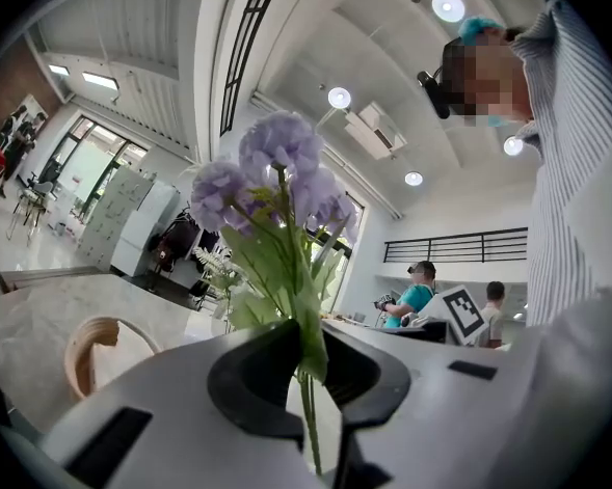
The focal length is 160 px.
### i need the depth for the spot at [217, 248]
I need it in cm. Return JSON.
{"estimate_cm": 287.2}

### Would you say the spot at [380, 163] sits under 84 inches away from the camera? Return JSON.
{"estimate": false}

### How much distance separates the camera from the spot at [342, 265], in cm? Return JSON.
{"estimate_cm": 499.4}

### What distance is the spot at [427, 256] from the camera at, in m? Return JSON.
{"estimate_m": 4.120}

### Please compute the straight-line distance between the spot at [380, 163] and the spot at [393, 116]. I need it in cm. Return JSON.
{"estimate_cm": 174.6}

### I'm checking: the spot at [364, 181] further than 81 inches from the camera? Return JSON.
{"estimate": true}

